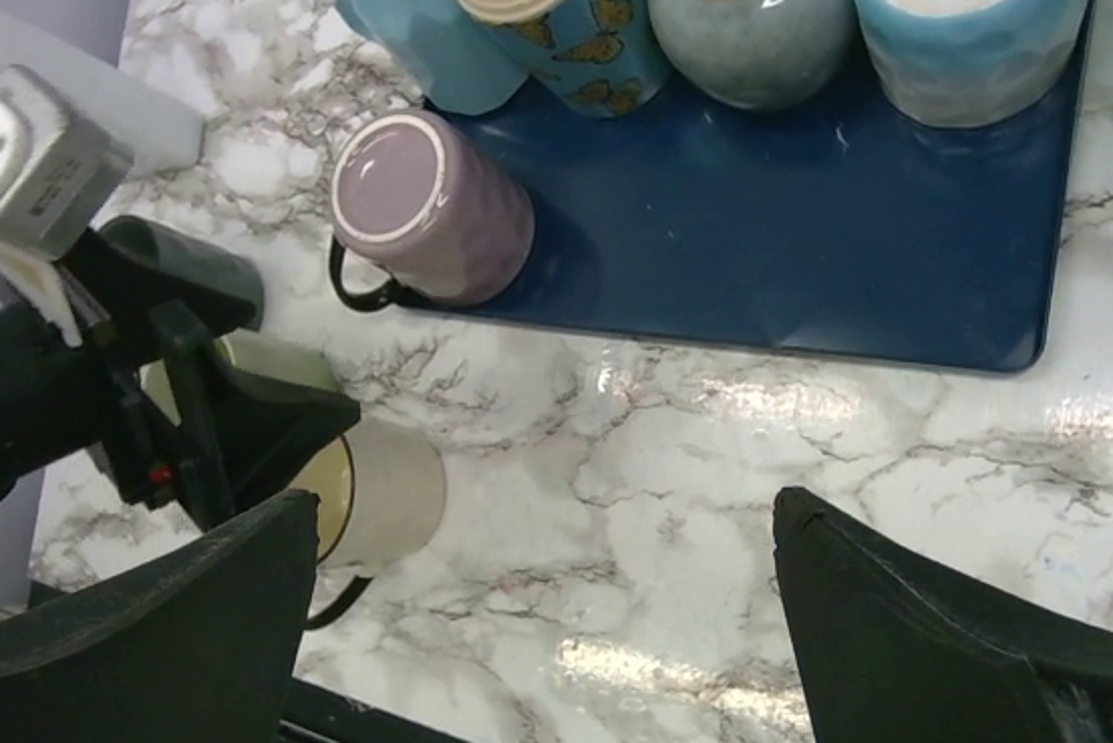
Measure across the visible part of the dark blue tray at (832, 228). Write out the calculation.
Real span ~ 27.1 cm
Edge pixels: (534, 198), (1063, 198)
Span in the image = 1063 - 534 = 529 px
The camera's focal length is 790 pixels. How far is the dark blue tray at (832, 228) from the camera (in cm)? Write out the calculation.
Depth = focal length * real span / span in the image = 790 * 27.1 / 529 = 40.5 cm
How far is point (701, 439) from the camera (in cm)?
41.0
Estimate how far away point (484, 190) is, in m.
0.416
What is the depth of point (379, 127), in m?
0.416
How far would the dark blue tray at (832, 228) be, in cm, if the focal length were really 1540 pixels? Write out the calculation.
Depth = focal length * real span / span in the image = 1540 * 27.1 / 529 = 78.9 cm
